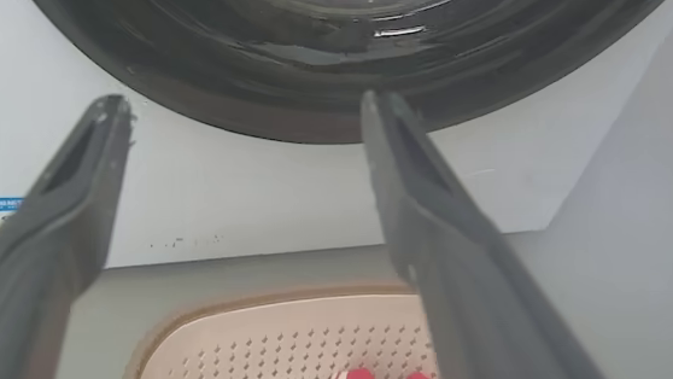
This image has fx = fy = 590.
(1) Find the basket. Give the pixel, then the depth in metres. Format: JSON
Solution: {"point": [274, 347], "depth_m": 0.516}
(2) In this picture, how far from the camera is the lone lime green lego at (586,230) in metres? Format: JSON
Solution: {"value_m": null}
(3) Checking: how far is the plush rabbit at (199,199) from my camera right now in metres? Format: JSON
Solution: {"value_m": null}
